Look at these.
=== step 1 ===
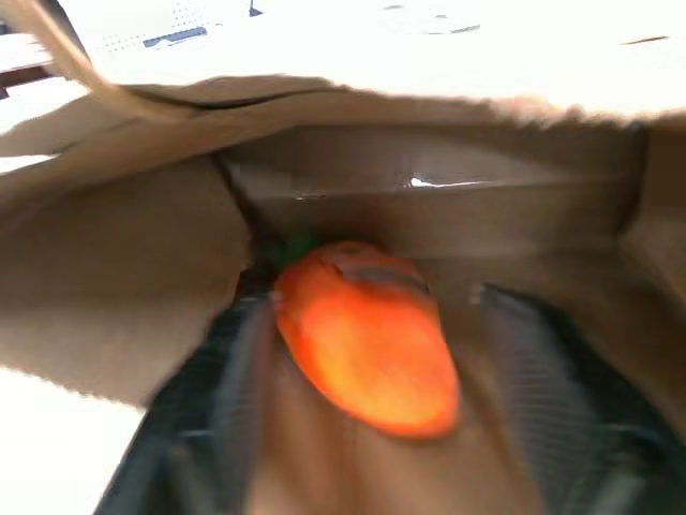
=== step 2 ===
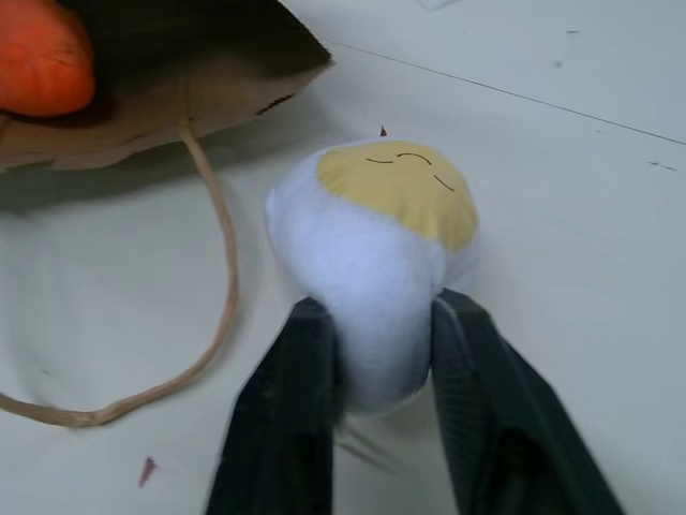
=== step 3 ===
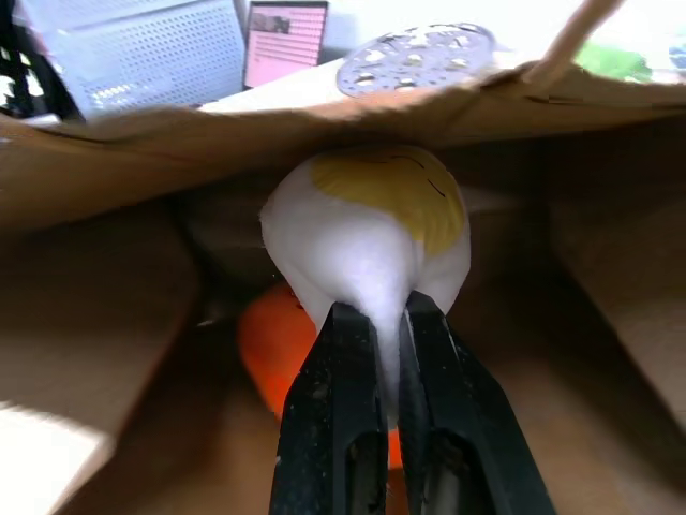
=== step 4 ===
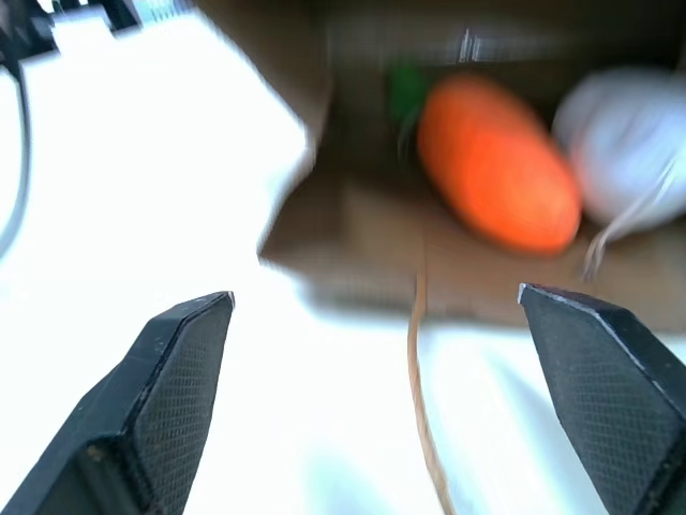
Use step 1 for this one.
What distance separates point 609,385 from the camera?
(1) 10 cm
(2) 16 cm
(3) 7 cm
(3) 7 cm
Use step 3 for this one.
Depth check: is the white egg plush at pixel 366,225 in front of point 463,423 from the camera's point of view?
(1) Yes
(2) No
(2) No
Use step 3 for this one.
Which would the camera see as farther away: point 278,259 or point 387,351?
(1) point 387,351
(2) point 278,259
(2) point 278,259
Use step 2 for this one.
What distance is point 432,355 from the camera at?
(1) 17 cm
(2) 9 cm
(2) 9 cm
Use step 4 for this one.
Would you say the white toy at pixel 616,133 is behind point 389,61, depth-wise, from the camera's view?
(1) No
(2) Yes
(1) No
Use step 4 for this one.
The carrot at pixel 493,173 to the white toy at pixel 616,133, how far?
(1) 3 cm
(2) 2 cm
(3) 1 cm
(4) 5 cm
(4) 5 cm
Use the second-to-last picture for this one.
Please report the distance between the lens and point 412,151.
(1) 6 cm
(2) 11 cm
(2) 11 cm
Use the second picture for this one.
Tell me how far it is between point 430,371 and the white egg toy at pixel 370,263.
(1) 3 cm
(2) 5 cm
(1) 3 cm
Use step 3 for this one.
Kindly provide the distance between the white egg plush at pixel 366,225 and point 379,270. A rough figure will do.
1 cm
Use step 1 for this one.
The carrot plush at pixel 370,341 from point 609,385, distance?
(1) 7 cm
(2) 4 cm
(1) 7 cm
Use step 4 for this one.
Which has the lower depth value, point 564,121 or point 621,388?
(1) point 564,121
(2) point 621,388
(2) point 621,388
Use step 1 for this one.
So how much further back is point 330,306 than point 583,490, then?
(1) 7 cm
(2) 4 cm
(1) 7 cm
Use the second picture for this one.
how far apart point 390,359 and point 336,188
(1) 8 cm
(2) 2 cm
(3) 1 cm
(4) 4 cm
(4) 4 cm
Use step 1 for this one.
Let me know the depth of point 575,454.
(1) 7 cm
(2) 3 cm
(1) 7 cm
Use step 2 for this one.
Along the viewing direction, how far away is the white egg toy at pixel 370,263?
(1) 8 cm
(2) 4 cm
(1) 8 cm
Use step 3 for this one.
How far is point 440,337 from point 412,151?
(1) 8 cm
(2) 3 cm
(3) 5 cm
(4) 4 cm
(3) 5 cm
